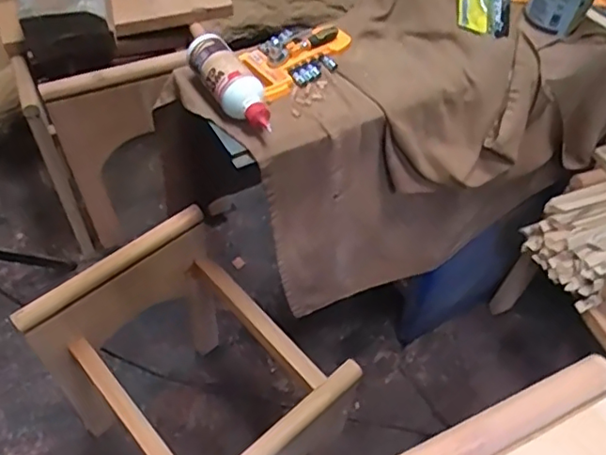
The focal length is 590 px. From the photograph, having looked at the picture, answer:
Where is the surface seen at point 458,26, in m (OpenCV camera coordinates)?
(0.291, -0.374, 1.093)

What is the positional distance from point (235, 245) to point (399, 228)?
785 millimetres

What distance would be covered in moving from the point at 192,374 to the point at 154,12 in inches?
37.59

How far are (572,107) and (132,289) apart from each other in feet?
3.300

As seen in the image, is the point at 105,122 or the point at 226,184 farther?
the point at 105,122

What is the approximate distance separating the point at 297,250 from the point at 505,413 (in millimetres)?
714

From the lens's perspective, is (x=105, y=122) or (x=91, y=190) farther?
(x=91, y=190)

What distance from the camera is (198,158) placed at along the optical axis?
114.7 cm

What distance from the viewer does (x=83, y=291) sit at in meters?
1.056

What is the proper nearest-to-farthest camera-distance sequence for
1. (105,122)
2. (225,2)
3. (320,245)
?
1. (320,245)
2. (105,122)
3. (225,2)

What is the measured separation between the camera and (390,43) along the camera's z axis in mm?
1122

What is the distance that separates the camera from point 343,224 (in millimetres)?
1197

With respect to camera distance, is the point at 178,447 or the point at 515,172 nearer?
the point at 515,172

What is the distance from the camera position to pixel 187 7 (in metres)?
1.569

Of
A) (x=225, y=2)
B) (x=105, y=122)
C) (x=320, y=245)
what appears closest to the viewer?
(x=320, y=245)

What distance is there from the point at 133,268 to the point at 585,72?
39.43 inches

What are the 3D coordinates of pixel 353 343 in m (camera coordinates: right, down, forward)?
(0.144, 0.329, 1.660)

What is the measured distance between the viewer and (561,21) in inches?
44.32

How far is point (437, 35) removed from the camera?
111.2 centimetres

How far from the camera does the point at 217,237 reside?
6.180 ft

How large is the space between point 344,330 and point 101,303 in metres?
0.780

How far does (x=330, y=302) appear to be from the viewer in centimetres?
142.5

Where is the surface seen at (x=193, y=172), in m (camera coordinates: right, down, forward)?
(-0.224, -0.112, 1.195)
